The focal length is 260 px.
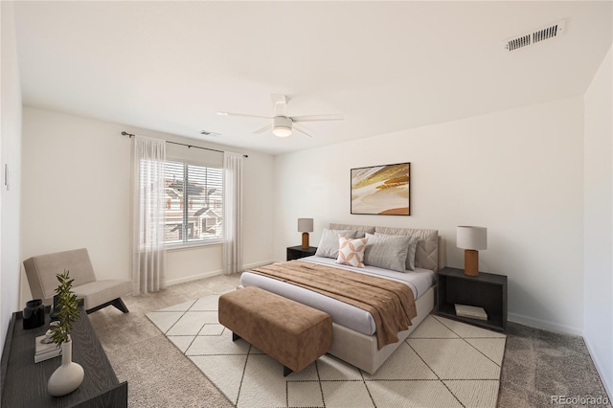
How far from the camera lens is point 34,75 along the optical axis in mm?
2408

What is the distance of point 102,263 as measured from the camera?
148 inches

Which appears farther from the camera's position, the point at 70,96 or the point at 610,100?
the point at 70,96

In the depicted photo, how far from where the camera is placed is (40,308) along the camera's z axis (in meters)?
1.78

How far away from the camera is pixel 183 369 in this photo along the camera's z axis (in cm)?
221

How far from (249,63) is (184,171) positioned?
3.05m

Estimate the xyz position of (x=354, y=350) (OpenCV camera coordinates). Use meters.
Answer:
(0.40, 1.21, 2.17)

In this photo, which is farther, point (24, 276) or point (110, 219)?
point (110, 219)

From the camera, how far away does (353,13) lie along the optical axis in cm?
162

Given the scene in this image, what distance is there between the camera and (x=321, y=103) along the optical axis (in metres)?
2.98

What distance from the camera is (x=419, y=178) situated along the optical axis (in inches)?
154

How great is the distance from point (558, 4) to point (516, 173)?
6.68ft

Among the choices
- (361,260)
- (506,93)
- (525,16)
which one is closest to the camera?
(525,16)

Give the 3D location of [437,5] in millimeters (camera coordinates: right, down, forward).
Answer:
(769, -1169, 1541)

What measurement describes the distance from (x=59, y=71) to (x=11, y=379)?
243 cm

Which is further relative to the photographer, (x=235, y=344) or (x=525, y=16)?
(x=235, y=344)

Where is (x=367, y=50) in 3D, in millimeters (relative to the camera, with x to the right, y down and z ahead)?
(460, -1162, 1980)

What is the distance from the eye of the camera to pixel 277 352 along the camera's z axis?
6.79ft

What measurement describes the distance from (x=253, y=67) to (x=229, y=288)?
3.36 metres

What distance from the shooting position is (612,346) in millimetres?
1869

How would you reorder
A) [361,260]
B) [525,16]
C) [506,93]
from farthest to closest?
[361,260] > [506,93] > [525,16]

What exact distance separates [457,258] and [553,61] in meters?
2.36

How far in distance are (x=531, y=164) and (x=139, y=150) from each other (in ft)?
17.3
